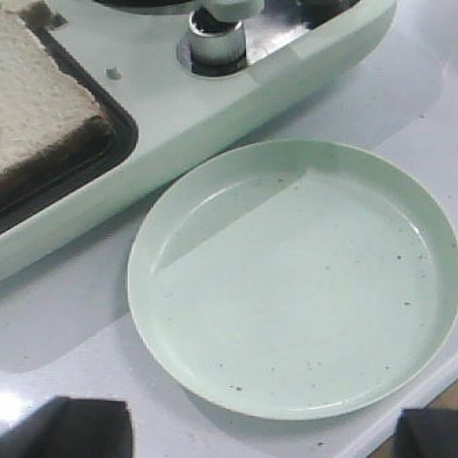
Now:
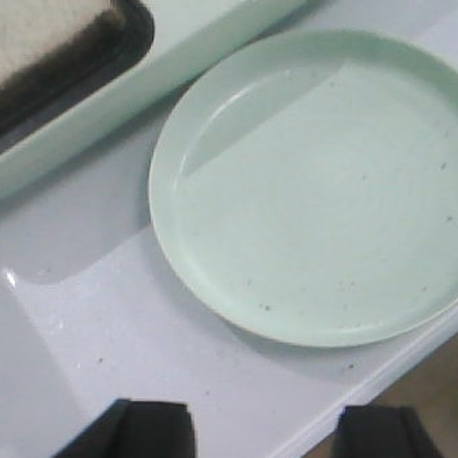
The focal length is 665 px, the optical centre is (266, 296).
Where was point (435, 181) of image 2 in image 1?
[393, 271]
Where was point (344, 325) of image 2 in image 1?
[314, 401]
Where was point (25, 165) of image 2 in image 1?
[10, 252]
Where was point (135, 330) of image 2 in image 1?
hidden
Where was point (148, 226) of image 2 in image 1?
[126, 313]
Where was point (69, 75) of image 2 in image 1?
[58, 174]
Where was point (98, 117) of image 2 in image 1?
[82, 211]
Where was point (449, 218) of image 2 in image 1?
[407, 302]
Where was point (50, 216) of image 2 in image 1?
[30, 307]
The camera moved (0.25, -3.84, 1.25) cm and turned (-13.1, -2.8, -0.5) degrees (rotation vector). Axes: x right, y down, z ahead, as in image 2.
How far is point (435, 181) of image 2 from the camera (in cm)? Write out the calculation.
Match in image 1: (393, 271)
Lens distortion: small
Corrected for the turn = (393, 271) rotated by (13.1, 2.8, 0.5) degrees = (433, 115)
Parallax in y = 115 - 181 = -66 px
Pixels from centre = 115 - 296 = -181 px
Depth = (focal length × move down - pixels from centre × move ahead) / parallax = (665 × (-3.84) - (-181) × 1.25) / (-66) = (-2553.6 - (-226.25)) / (-66) = -2327.35 / (-66) = 35.3 cm
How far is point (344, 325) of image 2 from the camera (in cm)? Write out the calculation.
Match in image 1: (314, 401)
Lens distortion: small
Corrected for the turn = (314, 401) rotated by (13.1, 2.8, 0.5) degrees = (346, 249)
Parallax in y = 249 - 325 = -76 px
Pixels from centre = 249 - 296 = -47 px
Depth = (focal length × move down - pixels from centre × move ahead) / parallax = (665 × (-3.84) - (-47) × 1.25) / (-76) = (-2553.6 - (-58.75)) / (-76) = -2494.85 / (-76) = 32.8 cm
